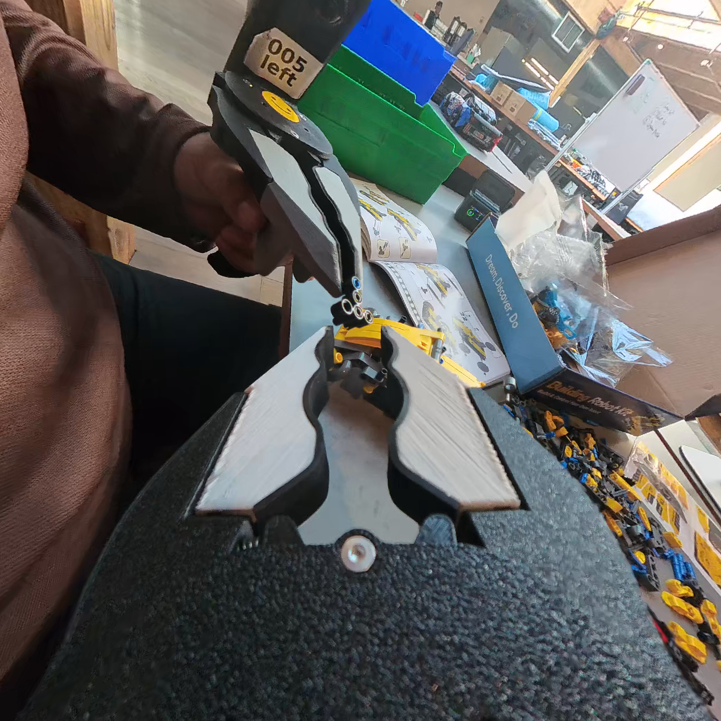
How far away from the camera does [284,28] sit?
17.1 centimetres

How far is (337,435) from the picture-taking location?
0.206m

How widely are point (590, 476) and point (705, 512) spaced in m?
0.249

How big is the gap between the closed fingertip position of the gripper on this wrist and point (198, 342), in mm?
262

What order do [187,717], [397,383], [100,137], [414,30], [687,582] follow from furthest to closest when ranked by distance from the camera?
[414,30] → [687,582] → [100,137] → [397,383] → [187,717]

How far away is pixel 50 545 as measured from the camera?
143mm

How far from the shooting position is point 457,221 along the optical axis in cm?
59.9

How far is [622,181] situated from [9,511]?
4.114 m

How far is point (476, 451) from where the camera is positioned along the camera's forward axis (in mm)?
76

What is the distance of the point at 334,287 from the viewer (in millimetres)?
153

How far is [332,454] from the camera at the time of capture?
0.642 ft

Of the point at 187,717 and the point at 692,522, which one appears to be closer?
the point at 187,717

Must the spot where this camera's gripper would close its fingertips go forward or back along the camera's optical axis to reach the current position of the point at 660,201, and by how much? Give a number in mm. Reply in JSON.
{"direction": "forward", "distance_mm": 3485}

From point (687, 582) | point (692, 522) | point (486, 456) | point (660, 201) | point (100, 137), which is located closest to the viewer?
point (486, 456)

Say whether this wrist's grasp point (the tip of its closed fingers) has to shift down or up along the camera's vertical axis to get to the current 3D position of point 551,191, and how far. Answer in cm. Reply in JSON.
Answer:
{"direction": "up", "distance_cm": 18.5}

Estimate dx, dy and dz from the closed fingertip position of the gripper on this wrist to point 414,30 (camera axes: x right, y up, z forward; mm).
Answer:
(106, 626, 435)

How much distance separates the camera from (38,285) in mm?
151

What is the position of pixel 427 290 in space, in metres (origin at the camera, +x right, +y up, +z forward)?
(0.079, 0.083, 0.357)

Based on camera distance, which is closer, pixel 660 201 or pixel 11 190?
pixel 11 190

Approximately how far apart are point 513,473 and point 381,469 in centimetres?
14.7

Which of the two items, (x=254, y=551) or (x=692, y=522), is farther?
(x=692, y=522)

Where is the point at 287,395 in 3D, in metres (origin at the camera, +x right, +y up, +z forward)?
(-0.022, -0.011, 0.093)

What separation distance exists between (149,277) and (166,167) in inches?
7.22

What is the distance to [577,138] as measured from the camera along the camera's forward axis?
2499mm

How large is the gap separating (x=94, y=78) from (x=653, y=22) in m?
7.626

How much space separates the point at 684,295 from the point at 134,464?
767mm

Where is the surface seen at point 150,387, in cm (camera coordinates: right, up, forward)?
(-21.2, -2.7, 30.5)
